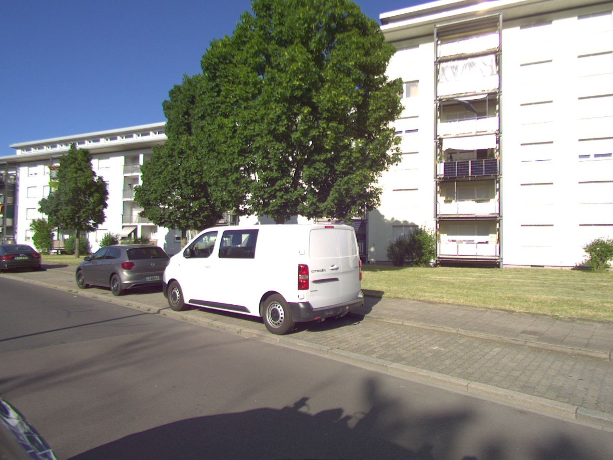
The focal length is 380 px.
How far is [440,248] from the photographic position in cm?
2627

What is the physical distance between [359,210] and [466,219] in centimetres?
1469

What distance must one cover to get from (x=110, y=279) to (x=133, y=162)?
1511 inches

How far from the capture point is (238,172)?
571 inches

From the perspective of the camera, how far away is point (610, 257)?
2104cm

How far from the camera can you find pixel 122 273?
11.0 metres

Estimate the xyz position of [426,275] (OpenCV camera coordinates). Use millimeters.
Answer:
(5111, 1881, 16001)

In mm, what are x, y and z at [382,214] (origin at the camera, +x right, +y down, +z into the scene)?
(6023, -1182, 29903)

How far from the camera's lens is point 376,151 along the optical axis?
14.9 metres

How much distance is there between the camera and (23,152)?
54.5 metres

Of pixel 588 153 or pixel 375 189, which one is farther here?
pixel 588 153

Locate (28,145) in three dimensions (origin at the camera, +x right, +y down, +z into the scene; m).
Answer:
(-37.46, -11.06, 52.57)

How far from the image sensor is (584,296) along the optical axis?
922 cm

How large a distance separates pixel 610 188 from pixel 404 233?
44.3 feet

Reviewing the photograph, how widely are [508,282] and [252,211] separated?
969 centimetres

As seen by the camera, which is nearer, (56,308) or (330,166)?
(56,308)

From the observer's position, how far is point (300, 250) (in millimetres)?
6157

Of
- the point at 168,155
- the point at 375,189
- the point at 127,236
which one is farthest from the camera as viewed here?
the point at 127,236

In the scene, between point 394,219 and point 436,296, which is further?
point 394,219

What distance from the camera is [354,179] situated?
1356 cm

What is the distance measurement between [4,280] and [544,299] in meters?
19.1

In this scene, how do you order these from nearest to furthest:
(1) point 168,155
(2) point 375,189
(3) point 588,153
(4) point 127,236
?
(2) point 375,189
(1) point 168,155
(3) point 588,153
(4) point 127,236

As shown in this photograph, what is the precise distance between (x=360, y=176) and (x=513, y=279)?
712 centimetres
